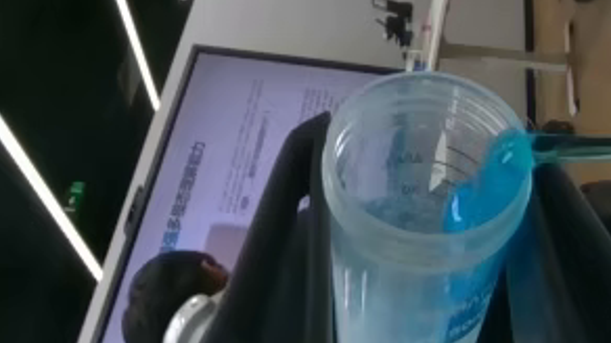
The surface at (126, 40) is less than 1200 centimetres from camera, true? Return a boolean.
true

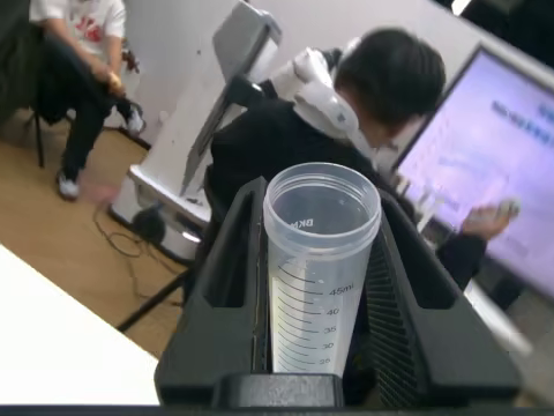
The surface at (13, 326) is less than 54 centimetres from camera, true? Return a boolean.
true

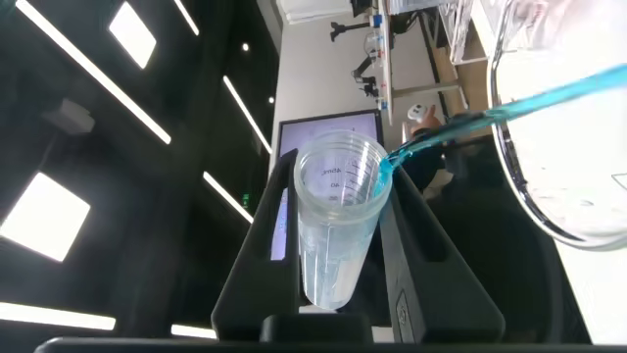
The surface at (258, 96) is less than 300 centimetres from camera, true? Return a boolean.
false

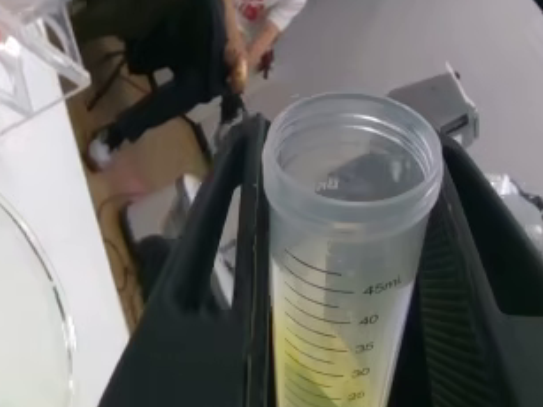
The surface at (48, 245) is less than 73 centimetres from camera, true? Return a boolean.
true

